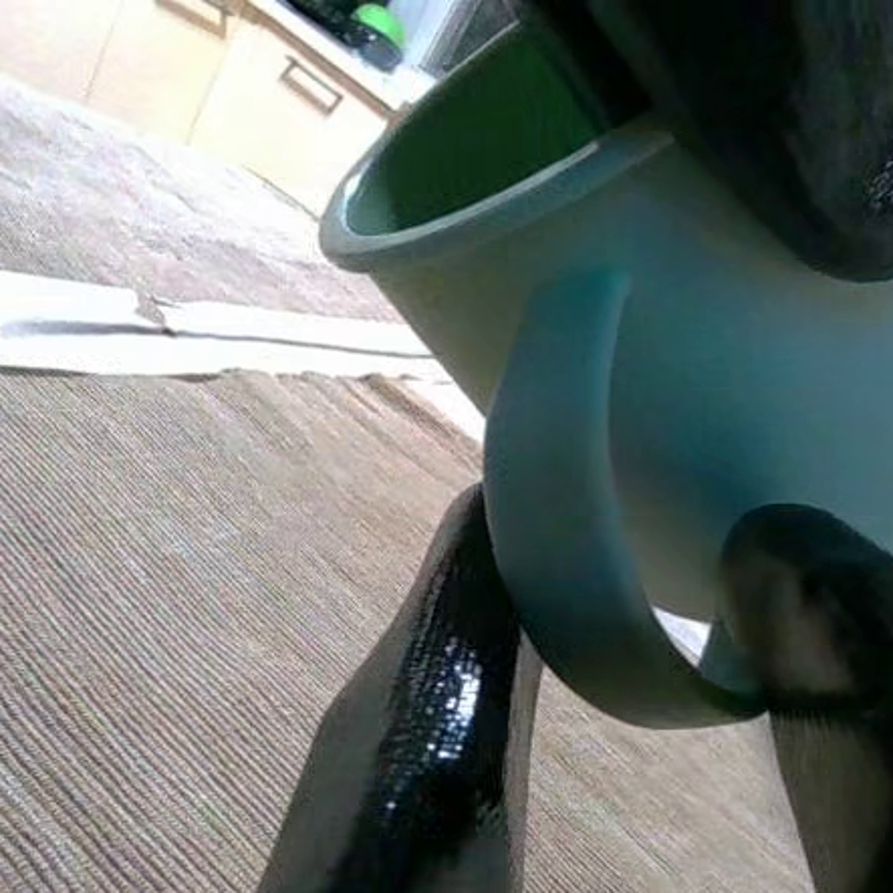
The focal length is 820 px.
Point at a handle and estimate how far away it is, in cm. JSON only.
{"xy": [565, 563], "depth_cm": 7.2}
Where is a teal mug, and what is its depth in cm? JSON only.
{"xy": [744, 402], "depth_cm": 9.3}
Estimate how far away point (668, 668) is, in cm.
7.7
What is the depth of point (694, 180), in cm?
7.6
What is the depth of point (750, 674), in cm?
8.7
